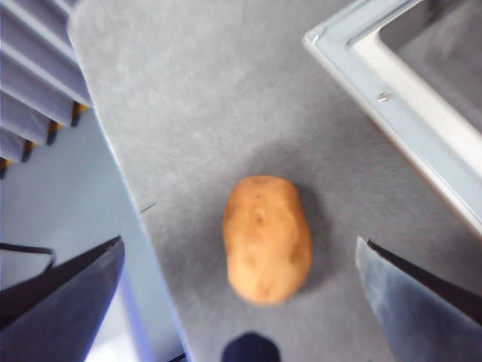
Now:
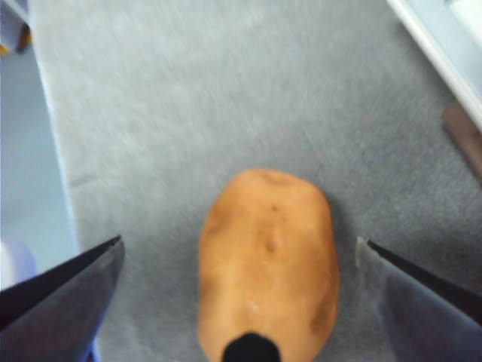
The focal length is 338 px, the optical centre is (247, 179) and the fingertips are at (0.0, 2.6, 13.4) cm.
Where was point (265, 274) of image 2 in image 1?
[258, 234]
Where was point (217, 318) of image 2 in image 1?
[236, 265]
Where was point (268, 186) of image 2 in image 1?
[255, 185]
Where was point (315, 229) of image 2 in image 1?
[284, 204]
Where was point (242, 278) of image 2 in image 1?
[245, 239]
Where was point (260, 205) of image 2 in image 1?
[250, 196]
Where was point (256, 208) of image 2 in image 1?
[248, 198]
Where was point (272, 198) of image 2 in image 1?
[257, 191]
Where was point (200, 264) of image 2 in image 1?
[224, 239]
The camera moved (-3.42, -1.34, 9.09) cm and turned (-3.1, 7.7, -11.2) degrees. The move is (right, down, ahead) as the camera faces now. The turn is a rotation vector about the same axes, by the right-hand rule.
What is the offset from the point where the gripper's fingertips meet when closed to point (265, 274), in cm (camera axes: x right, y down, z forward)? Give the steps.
Match in image 1: (258, 234)
Lens distortion: small
Without the rotation = (258, 234) rotated by (3.1, -7.7, 11.2) degrees = (204, 212)
Disparity in y = 212 - 274 = -62 px
Pixels from centre = 212 - 179 = 33 px
Depth = (focal length · move down - pixels from centre · move ahead) / disparity = (338 · (-1.34) - 33 · 9.09) / (-62) = (-452.92 - 299.97) / (-62) = -752.89 / (-62) = 12.1 cm
Right of the camera = (x - centre x) · depth / focal length = (265 - 247) · 12.1 / 338 = 0.6 cm
Down from the camera = (y - centre y) · depth / focal length = (274 - 179) · 12.1 / 338 = 3.4 cm
Offset = (right, down, depth) - fingertips = (0.6, 3.4, 12.1) - (0.0, 2.6, 13.4) = (0.6, 0.8, -1.3) cm
Between the fingers? yes
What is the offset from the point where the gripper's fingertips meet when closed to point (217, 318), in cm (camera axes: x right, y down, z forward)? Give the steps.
Match in image 1: (236, 265)
Lens distortion: small
Without the rotation = (236, 265) rotated by (3.1, -7.7, 11.2) degrees = (176, 239)
Disparity in y = 239 - 318 = -79 px
Pixels from centre = 239 - 179 = 60 px
Depth = (focal length · move down - pixels from centre · move ahead) / disparity = (338 · (-1.34) - 60 · 9.09) / (-79) = (-452.92 - 545.4) / (-79) = -998.32 / (-79) = 12.6 cm
Right of the camera = (x - centre x) · depth / focal length = (217 - 247) · 12.6 / 338 = -1.1 cm
Down from the camera = (y - centre y) · depth / focal length = (318 - 179) · 12.6 / 338 = 5.2 cm
Offset = (right, down, depth) - fingertips = (-1.1, 5.2, 12.6) - (0.0, 2.6, 13.4) = (-1.1, 2.6, -0.8) cm
Between the fingers? no
